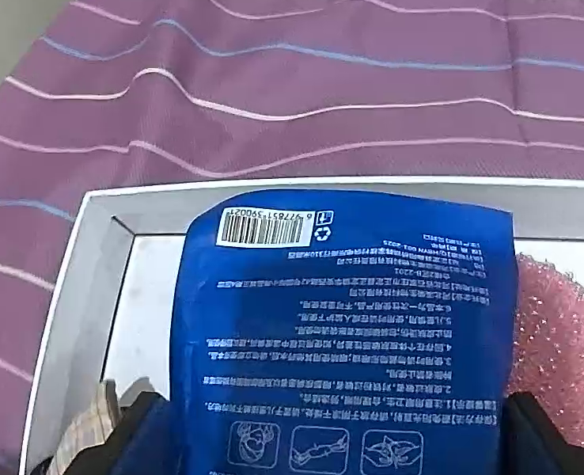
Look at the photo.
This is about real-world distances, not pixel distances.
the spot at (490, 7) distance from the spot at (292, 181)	20.1 centimetres
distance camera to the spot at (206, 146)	24.3 centimetres
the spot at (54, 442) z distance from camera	16.1 centimetres
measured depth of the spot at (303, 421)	10.4 centimetres
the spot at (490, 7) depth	26.3 centimetres
